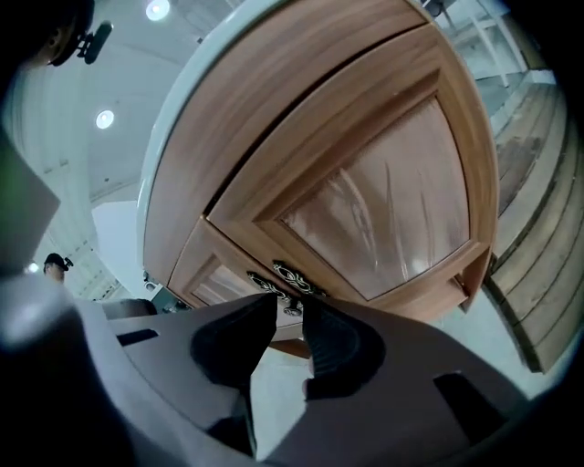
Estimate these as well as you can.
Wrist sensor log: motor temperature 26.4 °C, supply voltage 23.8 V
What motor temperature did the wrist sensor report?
26.4 °C
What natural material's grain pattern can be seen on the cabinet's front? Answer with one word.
Wood
Compute the norm of the vector from the handles at (289, 275) to the surface at (177, 130).
17.9cm
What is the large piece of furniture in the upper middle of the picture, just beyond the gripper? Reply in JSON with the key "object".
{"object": "cabinet"}
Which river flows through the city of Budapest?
The Danube flows through Budapest.
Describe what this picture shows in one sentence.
A wide-angle view shows a gripper's dark-tipped fingers close to the ornate metal handles of a wooden cabinet with a pale top, in a room with ceiling lights.
